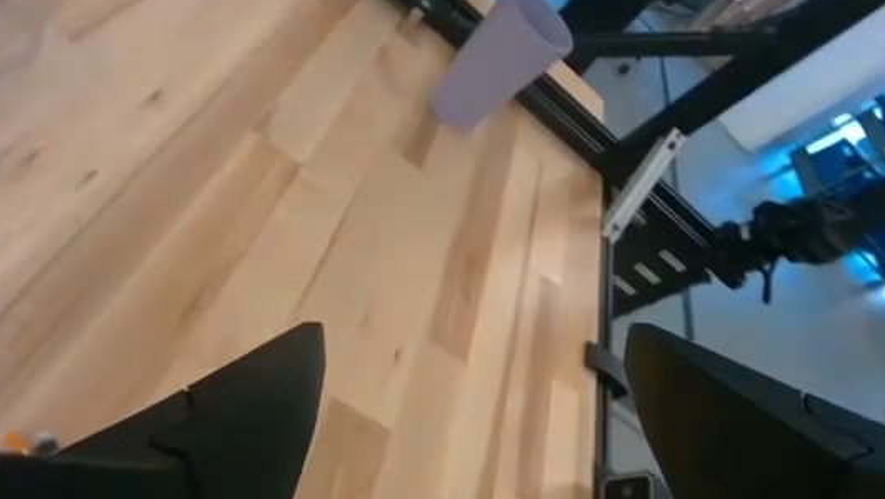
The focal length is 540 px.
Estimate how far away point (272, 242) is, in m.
0.355
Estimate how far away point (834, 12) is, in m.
0.511
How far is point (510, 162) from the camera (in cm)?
58.2
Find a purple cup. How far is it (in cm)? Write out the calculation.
Location: (519, 42)
Opposite edges: (431, 105), (554, 9)
Size in the image = √((554 − 431)² + (105 − 9)²) = 156 px
Physical size ≈ 14.4 cm
Distance from the camera = focal length × physical size ÷ size in the image = 540 × 14.4 ÷ 156 = 49.8 cm
